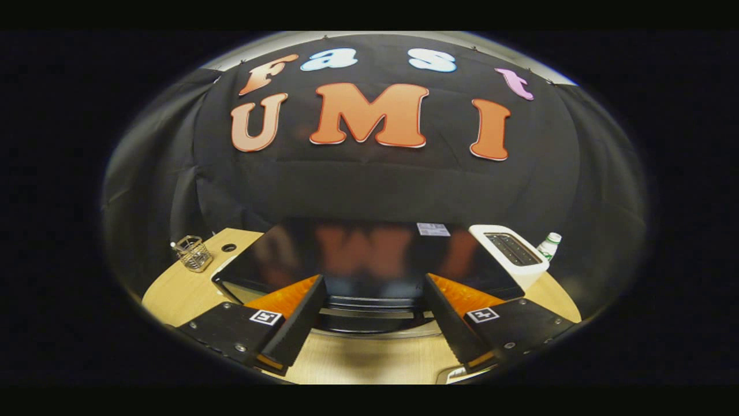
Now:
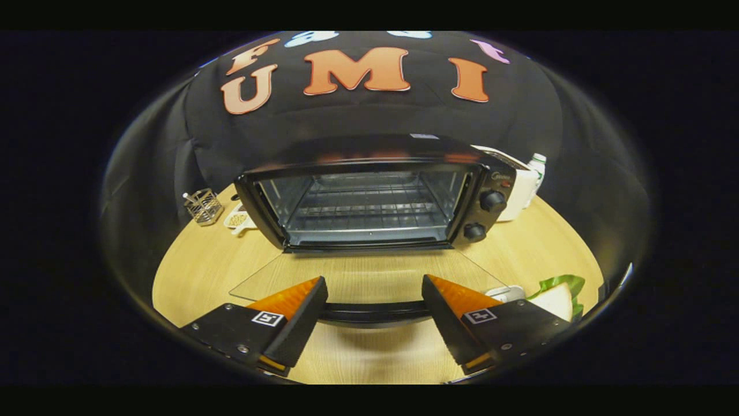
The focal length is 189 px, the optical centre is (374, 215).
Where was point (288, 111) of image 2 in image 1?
[292, 159]
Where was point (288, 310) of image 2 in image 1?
on the gripper
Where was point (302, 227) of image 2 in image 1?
hidden
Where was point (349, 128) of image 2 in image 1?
[353, 188]
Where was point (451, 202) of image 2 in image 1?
hidden
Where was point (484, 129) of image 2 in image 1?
[497, 195]
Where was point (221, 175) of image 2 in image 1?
[219, 213]
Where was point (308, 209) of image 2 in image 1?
hidden
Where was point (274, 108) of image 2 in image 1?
[278, 152]
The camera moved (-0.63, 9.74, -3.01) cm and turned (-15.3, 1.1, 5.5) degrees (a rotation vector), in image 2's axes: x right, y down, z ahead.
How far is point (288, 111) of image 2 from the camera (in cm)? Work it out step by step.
Same point in image 1: (292, 159)
Lens distortion: too large to triangulate
Depth by eye ≈ 52.3 cm
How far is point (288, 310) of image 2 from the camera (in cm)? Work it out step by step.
Same point in image 1: it moves with the camera, so can't triangulate
Depth by eye ≈ 9.1 cm
